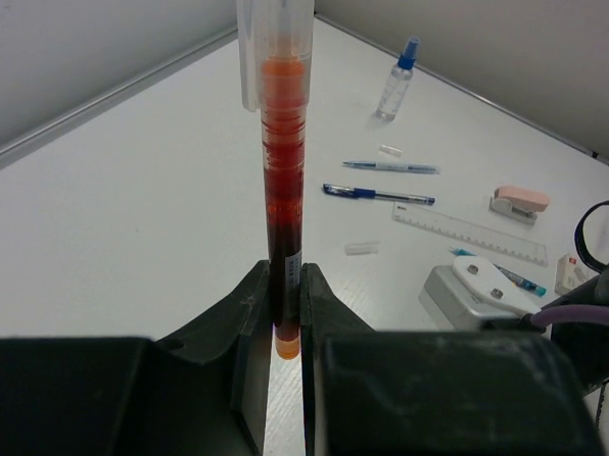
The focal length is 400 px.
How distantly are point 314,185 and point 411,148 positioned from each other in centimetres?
17.8

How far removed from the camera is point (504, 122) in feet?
2.24

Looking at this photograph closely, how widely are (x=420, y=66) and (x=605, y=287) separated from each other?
2.058 feet

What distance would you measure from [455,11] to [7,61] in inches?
28.28

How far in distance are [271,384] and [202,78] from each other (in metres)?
0.48

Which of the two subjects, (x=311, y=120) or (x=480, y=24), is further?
(x=480, y=24)

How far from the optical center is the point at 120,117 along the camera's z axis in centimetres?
55.3

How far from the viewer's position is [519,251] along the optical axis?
51.6cm

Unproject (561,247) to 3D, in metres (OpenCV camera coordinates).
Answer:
(0.344, 0.026, 0.532)

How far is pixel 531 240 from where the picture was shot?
20.93 inches

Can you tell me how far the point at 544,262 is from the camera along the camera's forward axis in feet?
1.68

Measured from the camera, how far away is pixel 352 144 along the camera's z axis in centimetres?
59.0

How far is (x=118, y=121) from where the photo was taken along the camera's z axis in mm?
548

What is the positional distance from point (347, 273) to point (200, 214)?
187mm

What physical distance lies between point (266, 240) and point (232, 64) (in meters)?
0.36

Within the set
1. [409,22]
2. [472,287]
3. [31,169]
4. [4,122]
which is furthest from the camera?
[409,22]

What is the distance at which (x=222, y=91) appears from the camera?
2.034 feet

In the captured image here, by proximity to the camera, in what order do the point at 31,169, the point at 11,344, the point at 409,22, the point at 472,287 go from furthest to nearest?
the point at 409,22
the point at 31,169
the point at 472,287
the point at 11,344

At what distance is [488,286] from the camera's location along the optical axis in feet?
0.66

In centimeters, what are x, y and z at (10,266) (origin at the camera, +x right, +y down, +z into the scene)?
(-30.1, 4.0, 40.3)

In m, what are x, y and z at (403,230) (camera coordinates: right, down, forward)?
(0.125, 0.003, 0.508)

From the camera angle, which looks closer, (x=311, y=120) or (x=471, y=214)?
(x=471, y=214)
